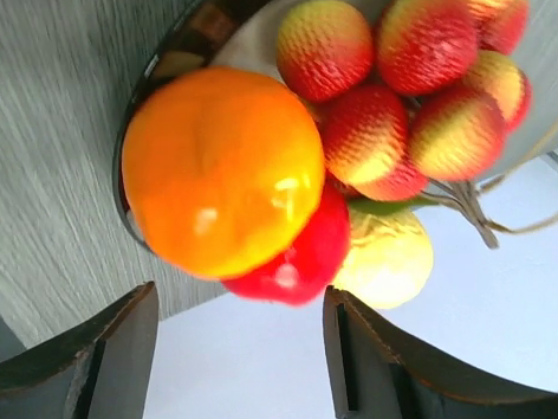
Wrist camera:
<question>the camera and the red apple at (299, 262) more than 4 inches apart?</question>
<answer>yes</answer>
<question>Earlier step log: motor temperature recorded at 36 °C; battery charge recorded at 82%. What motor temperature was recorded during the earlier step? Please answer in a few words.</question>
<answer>36 °C</answer>
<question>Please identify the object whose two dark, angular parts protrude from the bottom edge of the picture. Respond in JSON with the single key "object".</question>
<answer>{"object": "gripper"}</answer>
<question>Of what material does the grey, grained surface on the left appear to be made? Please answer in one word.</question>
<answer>Wood</answer>
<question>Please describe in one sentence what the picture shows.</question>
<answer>The picture shows a close view of a large orange fruit, a red fruit, a yellow fruit and a cluster of bumpy red and yellow fruits, with a dark-rimmed dish partly visible beneath them.</answer>
